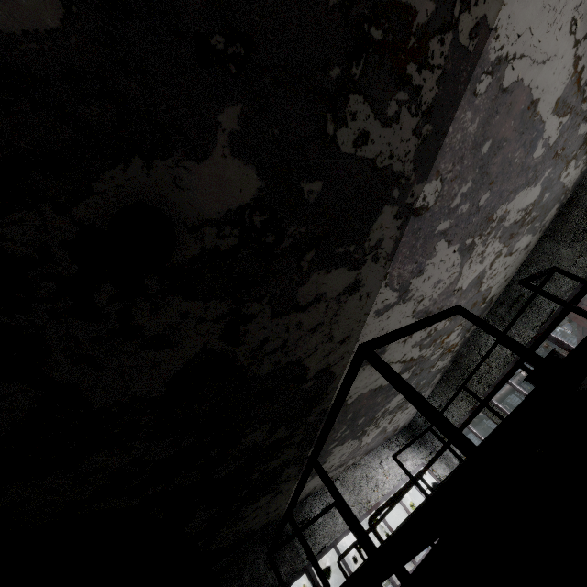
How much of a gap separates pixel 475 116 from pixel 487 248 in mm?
4738

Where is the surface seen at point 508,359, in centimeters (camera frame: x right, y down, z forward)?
(914, 279, 1248)

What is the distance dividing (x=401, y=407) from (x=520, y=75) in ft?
41.6

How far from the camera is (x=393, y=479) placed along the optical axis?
14680 mm

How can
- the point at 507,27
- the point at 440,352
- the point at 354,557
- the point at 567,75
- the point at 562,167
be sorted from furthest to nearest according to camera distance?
the point at 354,557
the point at 440,352
the point at 562,167
the point at 567,75
the point at 507,27

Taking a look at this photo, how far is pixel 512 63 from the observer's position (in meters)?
4.48

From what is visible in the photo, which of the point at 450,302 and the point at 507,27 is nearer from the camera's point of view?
the point at 507,27

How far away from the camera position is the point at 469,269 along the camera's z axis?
847 centimetres

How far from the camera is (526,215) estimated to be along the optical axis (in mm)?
8719

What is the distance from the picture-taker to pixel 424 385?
13.9 metres

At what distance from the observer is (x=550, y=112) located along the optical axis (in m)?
6.02

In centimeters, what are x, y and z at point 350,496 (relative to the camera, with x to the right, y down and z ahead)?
(266, 943, 1362)

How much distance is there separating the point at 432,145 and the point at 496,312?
10809mm

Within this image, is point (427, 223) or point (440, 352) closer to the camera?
point (427, 223)

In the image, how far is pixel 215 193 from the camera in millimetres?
2996

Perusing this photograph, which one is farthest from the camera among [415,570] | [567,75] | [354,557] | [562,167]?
[354,557]

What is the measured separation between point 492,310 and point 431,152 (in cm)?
1072

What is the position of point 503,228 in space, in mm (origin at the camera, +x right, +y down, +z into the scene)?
(5852, -1806, 8195)

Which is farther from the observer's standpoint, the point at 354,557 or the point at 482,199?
the point at 354,557

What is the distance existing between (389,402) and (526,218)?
795 centimetres

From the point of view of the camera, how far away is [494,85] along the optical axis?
4543 millimetres

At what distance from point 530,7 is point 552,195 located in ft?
22.7

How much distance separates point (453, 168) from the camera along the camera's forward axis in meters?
5.16
